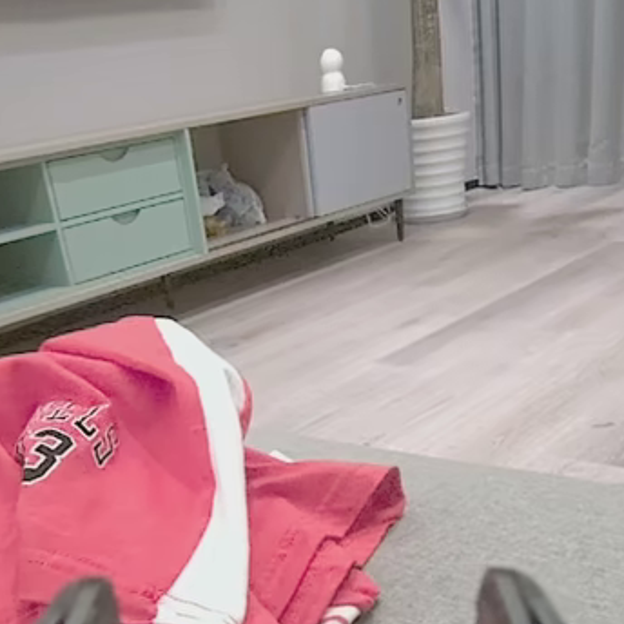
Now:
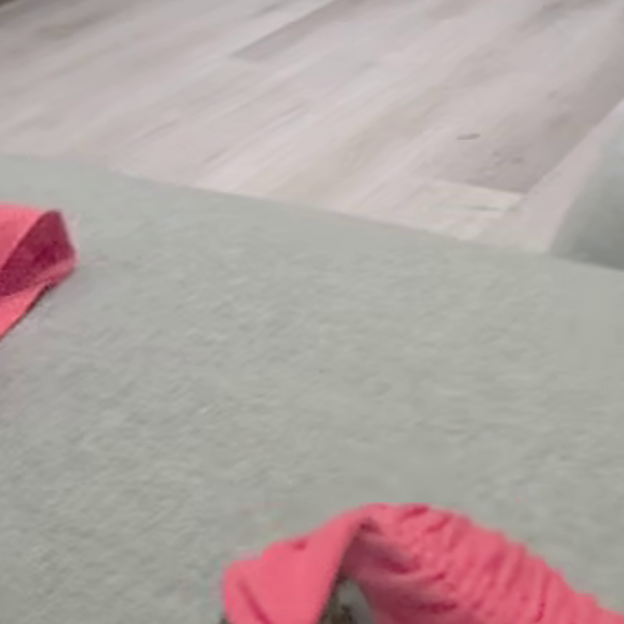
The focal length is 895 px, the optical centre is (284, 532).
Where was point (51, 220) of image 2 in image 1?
[393, 474]
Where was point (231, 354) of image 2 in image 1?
[557, 570]
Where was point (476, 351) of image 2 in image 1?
out of view
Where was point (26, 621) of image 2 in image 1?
out of view
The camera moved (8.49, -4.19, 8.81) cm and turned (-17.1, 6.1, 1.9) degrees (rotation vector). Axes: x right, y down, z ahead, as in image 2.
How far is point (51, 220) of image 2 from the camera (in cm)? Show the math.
Same point in image 1: (393, 474)
Lens distortion: small
Corrected for the turn = (393, 474) rotated by (17.1, -6.1, -1.9) degrees = (294, 191)
Disparity in x = 294 - 51 = 243 px
Pixels from centre = 294 - 284 = 10 px
Depth = (focal length × move right - pixels from centre × move ahead) / disparity = (895 × 8.49 - 10 × 8.81) / 243 = (7598.55 - 88.1) / 243 = 7510.45 / 243 = 30.9 cm
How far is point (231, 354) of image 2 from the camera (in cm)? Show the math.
Same point in image 1: (557, 570)
Lens distortion: small
Corrected for the turn = (557, 570) rotated by (17.1, -6.1, -1.9) degrees = (459, 292)
Disparity in x = 459 - 231 = 228 px
Pixels from centre = 459 - 284 = 175 px
Depth = (focal length × move right - pixels from centre × move ahead) / disparity = (895 × 8.49 - 175 × 8.81) / 228 = (7598.55 - 1541.75) / 228 = 6056.8 / 228 = 26.6 cm
